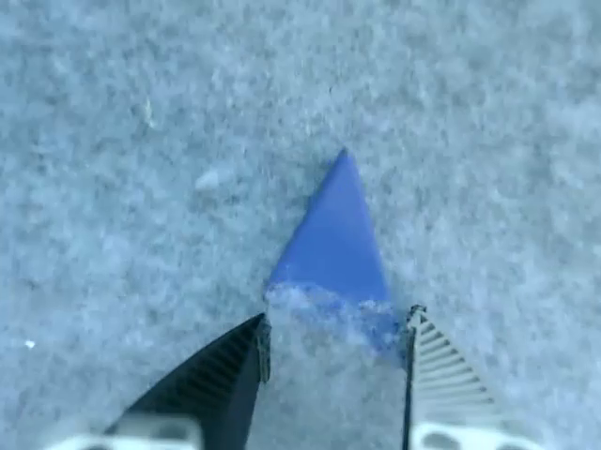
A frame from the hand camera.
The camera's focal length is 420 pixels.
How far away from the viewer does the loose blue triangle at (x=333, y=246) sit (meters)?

0.113 meters.

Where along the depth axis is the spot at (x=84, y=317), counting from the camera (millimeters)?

134 millimeters.

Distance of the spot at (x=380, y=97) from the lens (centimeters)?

11.0 centimeters.

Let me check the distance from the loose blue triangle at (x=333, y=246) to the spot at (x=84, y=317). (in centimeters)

8.3 centimeters.

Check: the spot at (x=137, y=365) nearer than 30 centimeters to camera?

Yes.

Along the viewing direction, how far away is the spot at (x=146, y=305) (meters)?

0.132 meters.

